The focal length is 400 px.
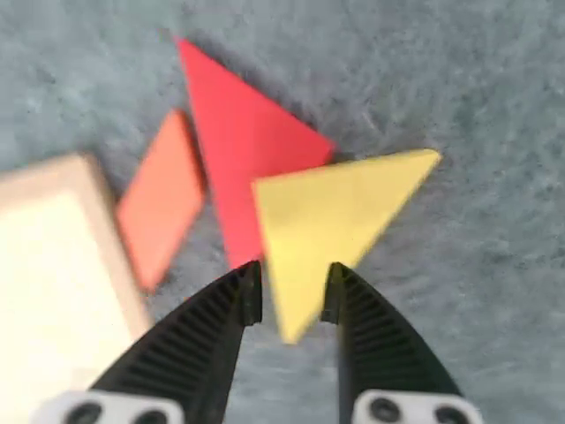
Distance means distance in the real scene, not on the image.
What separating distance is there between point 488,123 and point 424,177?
0.109 feet

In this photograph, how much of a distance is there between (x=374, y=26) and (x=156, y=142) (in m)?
0.091

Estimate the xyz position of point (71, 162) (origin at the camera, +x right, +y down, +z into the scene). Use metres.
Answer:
(-0.084, -0.019, 0.154)

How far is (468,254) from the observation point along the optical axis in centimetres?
15.8

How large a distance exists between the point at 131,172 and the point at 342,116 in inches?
3.47

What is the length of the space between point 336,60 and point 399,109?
30 millimetres

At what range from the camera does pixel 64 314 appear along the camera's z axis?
0.175 m

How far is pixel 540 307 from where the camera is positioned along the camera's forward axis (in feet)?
0.523

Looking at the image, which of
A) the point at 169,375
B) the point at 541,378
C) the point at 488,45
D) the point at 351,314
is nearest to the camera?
the point at 169,375

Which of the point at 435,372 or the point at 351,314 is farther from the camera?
the point at 351,314

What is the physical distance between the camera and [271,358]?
0.173 meters

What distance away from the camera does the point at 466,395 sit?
0.554 ft

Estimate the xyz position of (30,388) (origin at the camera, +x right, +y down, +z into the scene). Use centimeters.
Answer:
(-12.1, 8.1, 18.4)

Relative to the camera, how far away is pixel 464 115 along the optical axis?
14.8cm

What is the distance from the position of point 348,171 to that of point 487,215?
59 mm

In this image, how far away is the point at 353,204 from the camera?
0.145 metres

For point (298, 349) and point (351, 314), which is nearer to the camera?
point (351, 314)

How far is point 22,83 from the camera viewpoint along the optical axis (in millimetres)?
159

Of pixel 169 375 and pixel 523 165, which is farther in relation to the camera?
pixel 523 165

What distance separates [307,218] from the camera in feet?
0.481

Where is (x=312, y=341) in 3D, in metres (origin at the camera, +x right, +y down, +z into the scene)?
(0.009, 0.055, 0.170)

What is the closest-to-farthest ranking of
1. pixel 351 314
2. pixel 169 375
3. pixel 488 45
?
pixel 169 375
pixel 351 314
pixel 488 45

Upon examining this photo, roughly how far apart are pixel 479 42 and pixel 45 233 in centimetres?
18.6
